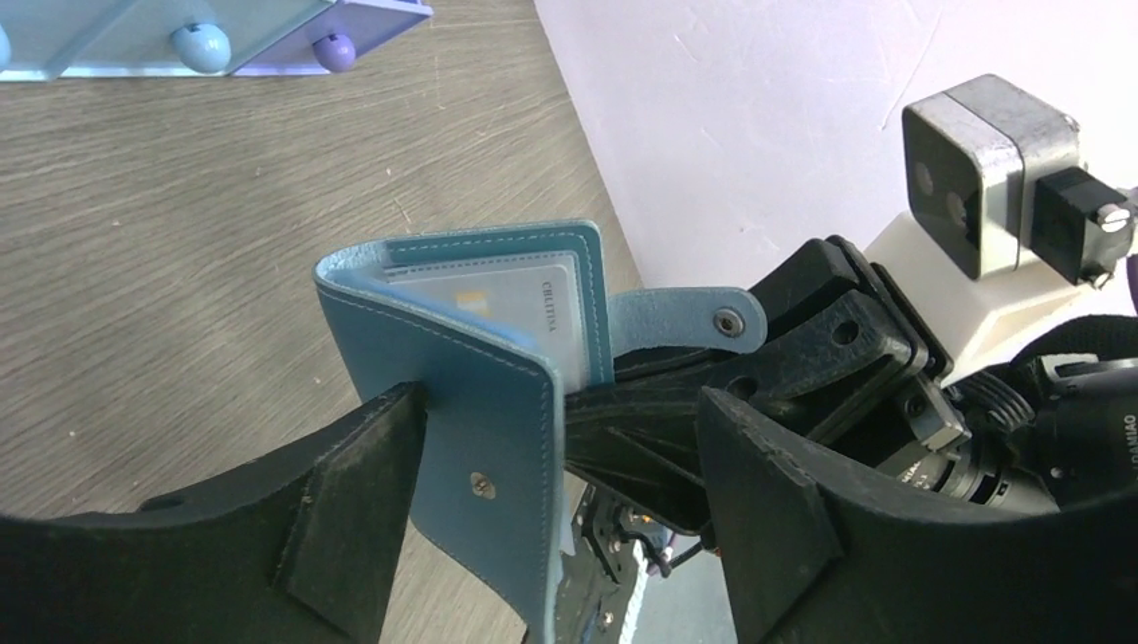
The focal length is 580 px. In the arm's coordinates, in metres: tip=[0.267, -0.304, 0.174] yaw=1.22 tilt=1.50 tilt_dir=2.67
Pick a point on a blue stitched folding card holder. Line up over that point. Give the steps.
Blue stitched folding card holder: at (490, 403)
Spot straight below the gripper: (201, 486)
Error right in the image ~ -0.023 m (measured in the arm's xy plane; from this camera angle, the point appears right of the landing spot)
Error up in the image ~ -0.010 m (measured in the arm's xy plane; from this camera angle, the point appears above the landing spot)
Image right, in the arm's axes = (cos(yaw), sin(yaw)) = (cos(1.22), sin(1.22)) = (0.344, 0.939)
Image up, in the arm's axes = (-sin(yaw), cos(yaw)) = (-0.939, 0.344)
Move = error right * image right + error up * image up = -0.023 * (0.344, 0.939) + (-0.010) * (-0.939, 0.344) = (0.001, -0.025) m
Target = tip + move = (0.267, -0.304) + (0.001, -0.025) = (0.268, -0.329) m
Length of the move = sqrt(0.001**2 + (-0.025)**2) = 0.025 m
Lined up already (within 0.02 m)? 0.025 >= 0.02, so no
